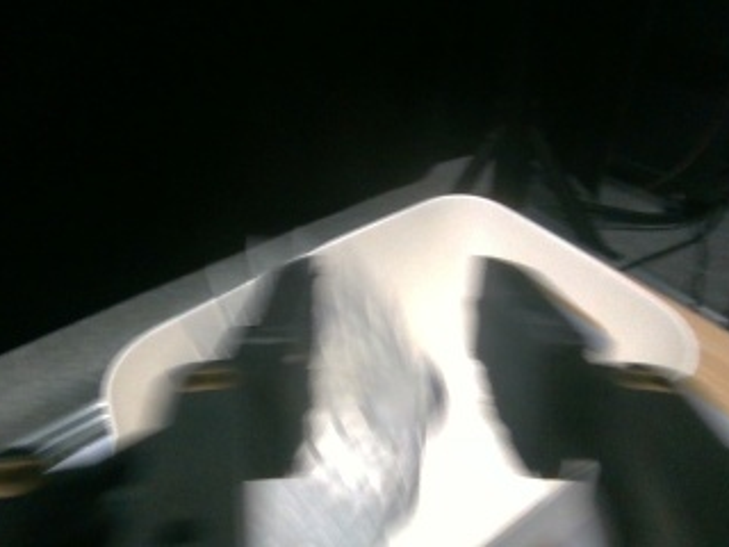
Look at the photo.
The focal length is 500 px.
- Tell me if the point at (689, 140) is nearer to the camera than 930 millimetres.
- No.
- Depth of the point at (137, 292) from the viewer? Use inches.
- 51.1 inches.
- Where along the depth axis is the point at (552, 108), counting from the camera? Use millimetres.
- 1388 millimetres.
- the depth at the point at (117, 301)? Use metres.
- 1.281 metres.
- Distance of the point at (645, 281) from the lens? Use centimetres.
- 134.1 centimetres.
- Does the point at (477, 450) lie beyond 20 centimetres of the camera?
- Yes.
